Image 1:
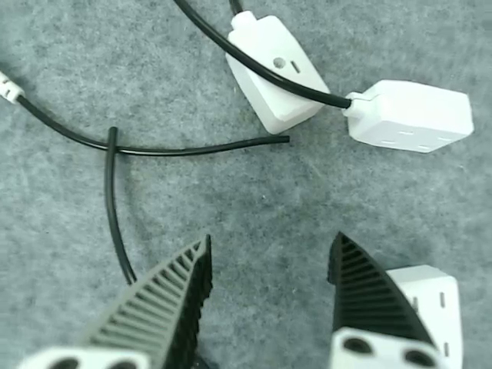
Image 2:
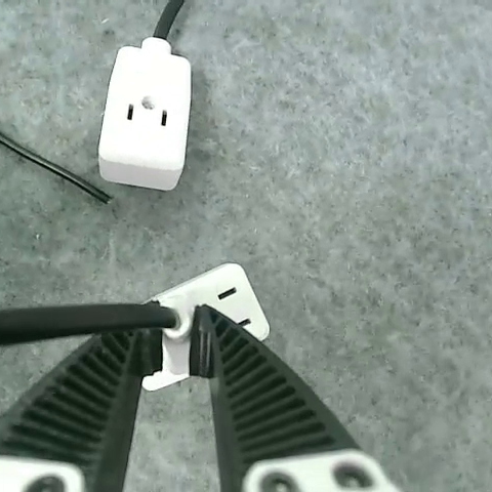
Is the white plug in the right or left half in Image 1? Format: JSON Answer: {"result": "right"}
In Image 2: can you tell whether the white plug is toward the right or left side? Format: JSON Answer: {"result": "left"}
